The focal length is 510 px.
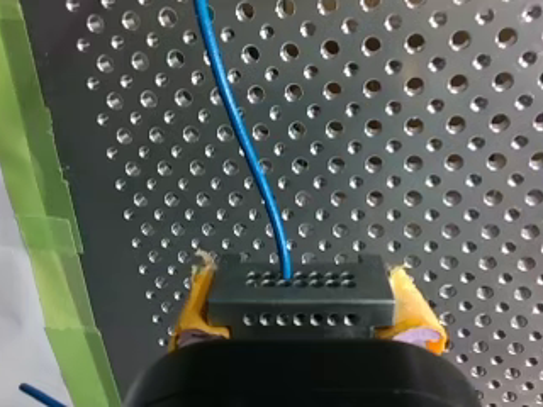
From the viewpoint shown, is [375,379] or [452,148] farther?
[452,148]

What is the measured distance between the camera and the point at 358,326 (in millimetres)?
112

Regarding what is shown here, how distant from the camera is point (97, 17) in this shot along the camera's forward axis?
0.884 ft

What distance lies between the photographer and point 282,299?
0.369ft

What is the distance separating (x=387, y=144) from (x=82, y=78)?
0.169 m

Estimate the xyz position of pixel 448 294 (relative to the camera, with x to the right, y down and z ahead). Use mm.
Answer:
(105, 54, 298)

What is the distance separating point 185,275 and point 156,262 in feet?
0.067

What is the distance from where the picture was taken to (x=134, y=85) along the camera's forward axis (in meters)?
0.281

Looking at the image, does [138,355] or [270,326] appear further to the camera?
[138,355]

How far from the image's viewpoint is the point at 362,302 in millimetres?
110

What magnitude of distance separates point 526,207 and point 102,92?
0.773 ft

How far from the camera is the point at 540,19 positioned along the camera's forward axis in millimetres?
225

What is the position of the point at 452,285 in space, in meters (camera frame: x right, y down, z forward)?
(0.105, 0.048, 0.293)

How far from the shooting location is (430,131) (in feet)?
0.841

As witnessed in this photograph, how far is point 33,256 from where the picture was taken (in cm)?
35.4

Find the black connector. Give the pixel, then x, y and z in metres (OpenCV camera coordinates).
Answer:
(301,292), at (0.007, 0.020, 0.114)

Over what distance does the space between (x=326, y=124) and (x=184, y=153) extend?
83 millimetres

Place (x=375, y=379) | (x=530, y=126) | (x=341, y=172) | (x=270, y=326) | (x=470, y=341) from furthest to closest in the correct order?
(x=470, y=341) > (x=341, y=172) > (x=530, y=126) > (x=270, y=326) > (x=375, y=379)
